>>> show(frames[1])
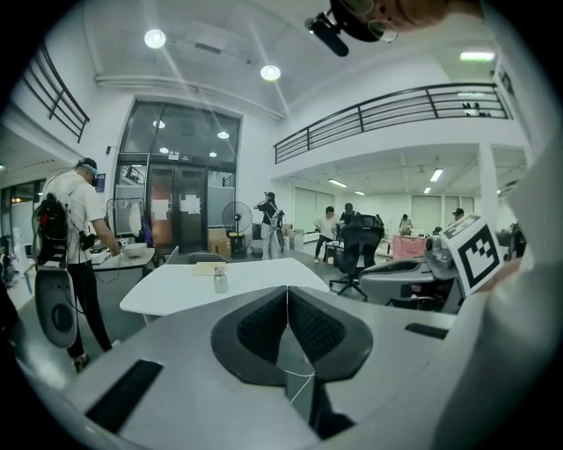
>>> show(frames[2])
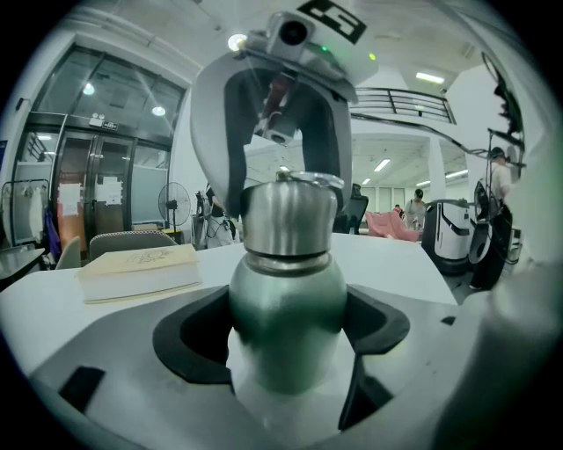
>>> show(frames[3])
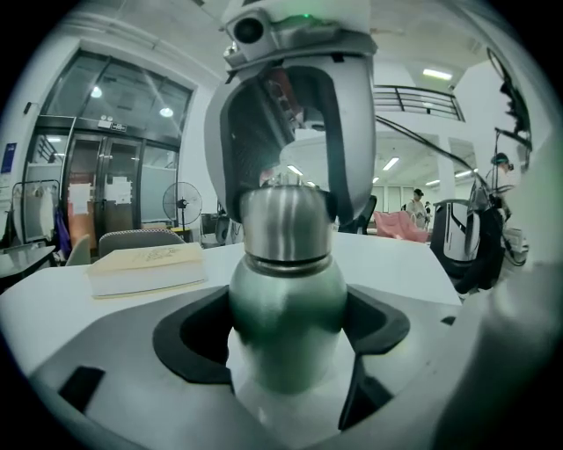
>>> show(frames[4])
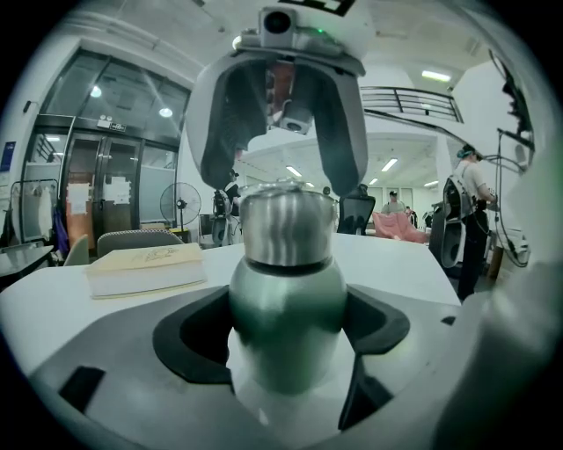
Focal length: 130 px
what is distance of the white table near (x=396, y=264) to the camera about 0.23 meters
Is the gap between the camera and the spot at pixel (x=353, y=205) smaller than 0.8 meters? no
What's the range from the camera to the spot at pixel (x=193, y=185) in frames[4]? about 2.69 meters
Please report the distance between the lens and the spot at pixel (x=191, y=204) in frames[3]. about 2.30 meters
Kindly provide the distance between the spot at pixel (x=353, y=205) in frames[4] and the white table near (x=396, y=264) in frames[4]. about 1.24 meters
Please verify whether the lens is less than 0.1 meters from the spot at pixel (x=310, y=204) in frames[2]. yes
